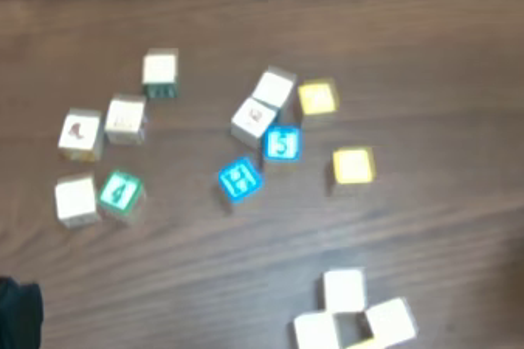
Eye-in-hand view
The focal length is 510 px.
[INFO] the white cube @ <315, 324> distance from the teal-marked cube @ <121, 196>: 18.6 centimeters
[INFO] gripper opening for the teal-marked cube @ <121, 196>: 3.5 centimeters
